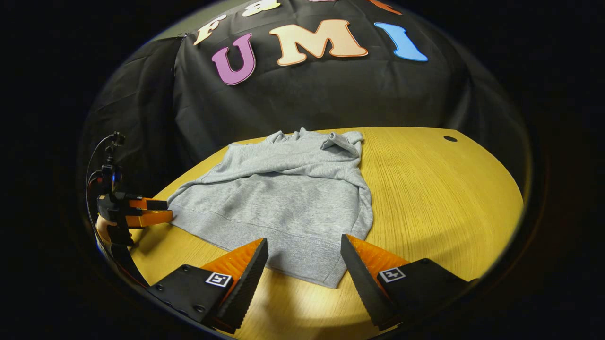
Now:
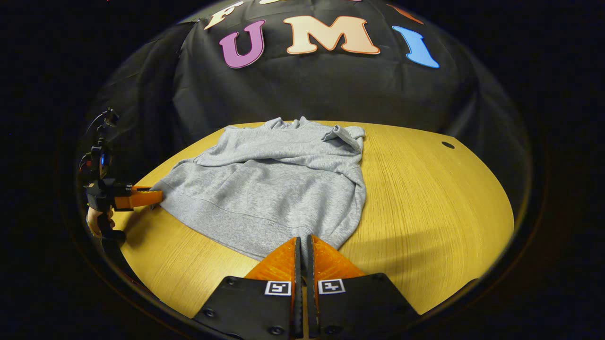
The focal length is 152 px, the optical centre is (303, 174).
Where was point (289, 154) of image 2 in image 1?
[290, 165]
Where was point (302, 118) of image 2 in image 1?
[302, 129]
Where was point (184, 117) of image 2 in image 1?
[189, 136]
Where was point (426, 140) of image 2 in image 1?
[427, 137]
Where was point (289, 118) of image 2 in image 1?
[290, 131]
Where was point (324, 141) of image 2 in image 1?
[323, 150]
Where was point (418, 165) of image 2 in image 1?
[419, 163]
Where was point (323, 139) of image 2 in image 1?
[322, 147]
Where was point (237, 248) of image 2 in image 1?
hidden
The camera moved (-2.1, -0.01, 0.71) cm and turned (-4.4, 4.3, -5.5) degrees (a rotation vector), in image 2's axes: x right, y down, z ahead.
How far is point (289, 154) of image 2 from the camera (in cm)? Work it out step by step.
Same point in image 1: (290, 165)
Lens distortion: small
With the camera's turn undone = (290, 165) rotated by (4.4, -4.3, 5.5) degrees = (280, 151)
Shift in x = 280 - 289 = -9 px, too small to triangulate
Depth ≈ 29.9 cm
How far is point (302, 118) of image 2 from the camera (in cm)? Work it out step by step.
Same point in image 1: (302, 129)
Lens distortion: too large to triangulate
Depth ≈ 53.2 cm
